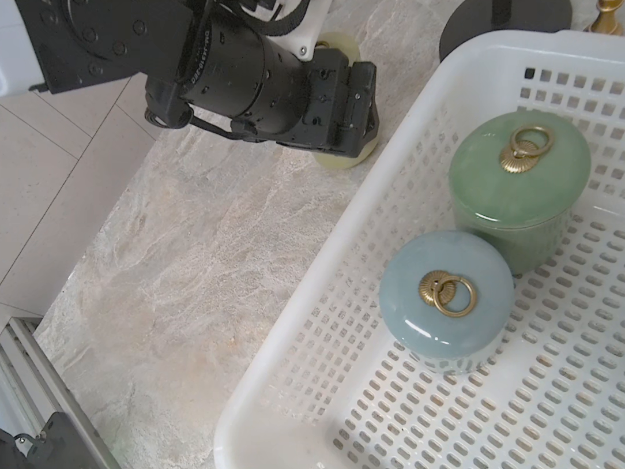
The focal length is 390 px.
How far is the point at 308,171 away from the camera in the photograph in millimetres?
466

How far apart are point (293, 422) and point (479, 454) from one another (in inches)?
5.67

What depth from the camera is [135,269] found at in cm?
52.4

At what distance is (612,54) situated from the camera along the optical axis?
9.86 inches

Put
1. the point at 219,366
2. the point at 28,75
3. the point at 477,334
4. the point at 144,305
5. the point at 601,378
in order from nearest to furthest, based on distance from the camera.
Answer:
the point at 28,75
the point at 477,334
the point at 601,378
the point at 219,366
the point at 144,305

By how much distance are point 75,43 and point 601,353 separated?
37.3cm

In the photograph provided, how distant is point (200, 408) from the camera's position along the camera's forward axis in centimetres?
39.3

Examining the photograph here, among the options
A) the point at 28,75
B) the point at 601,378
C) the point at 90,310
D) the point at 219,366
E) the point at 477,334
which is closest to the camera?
the point at 28,75

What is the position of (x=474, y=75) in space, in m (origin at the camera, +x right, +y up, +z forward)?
(0.115, 0.102, 0.296)

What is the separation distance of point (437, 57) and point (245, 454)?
0.409 meters

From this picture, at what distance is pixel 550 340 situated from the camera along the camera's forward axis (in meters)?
0.291

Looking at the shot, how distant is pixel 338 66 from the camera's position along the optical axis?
32.3cm

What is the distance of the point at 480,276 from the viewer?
0.239 meters

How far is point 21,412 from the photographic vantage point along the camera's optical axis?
19.54 inches

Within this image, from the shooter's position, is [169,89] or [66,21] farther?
[169,89]

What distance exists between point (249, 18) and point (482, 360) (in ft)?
0.935

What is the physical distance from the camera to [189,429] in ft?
1.274

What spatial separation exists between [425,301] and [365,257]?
0.072m

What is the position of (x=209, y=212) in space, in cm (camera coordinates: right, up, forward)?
(-13.6, 2.3, 50.9)

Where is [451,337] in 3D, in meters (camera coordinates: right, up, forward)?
(0.085, -0.060, 0.234)

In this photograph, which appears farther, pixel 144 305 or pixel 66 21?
pixel 144 305

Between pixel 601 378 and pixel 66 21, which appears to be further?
pixel 601 378

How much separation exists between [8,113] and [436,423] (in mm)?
635
